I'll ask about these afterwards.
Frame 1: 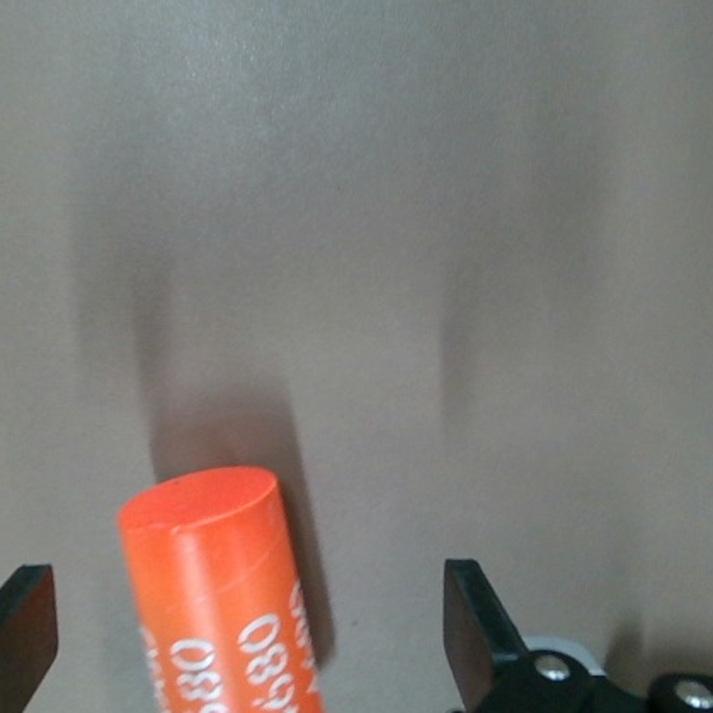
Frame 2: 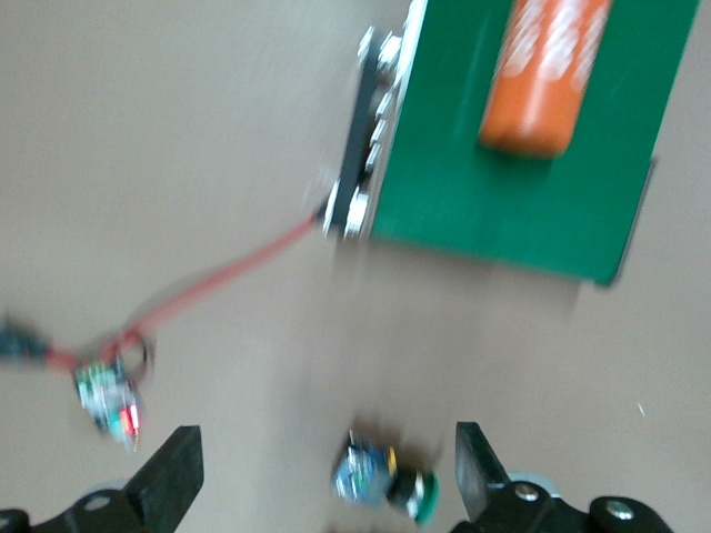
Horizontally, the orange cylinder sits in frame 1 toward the left.
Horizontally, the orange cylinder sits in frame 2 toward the right.
